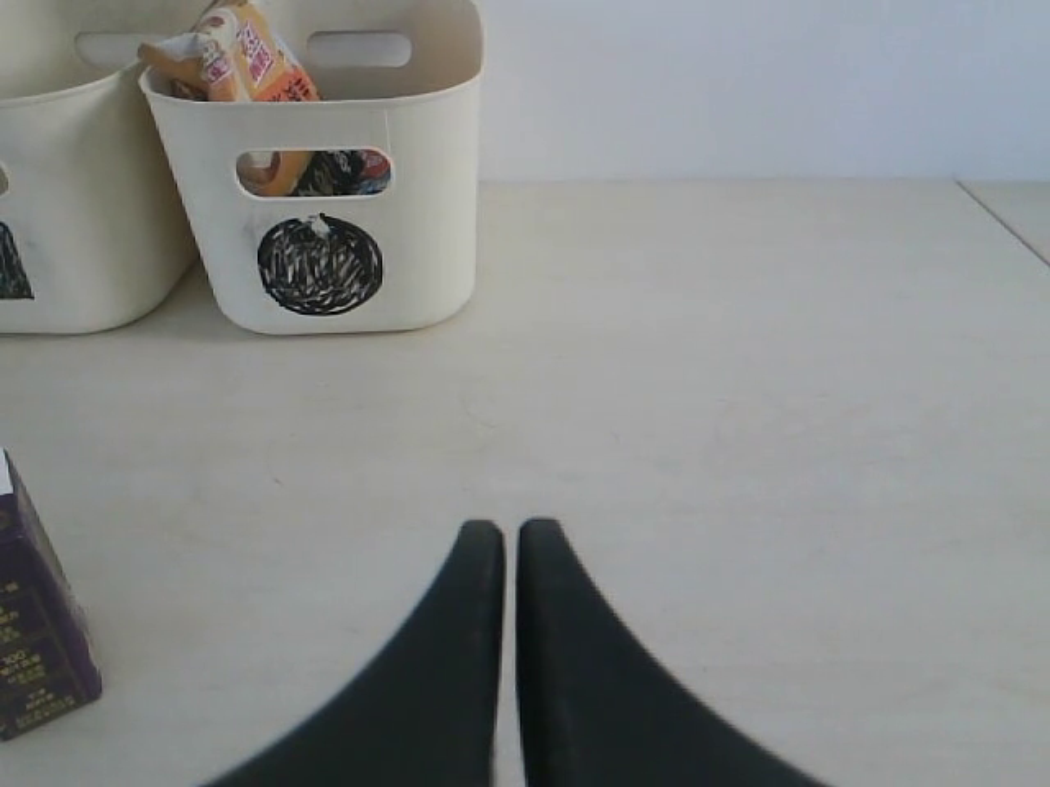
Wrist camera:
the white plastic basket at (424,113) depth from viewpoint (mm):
398
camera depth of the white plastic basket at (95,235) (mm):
447
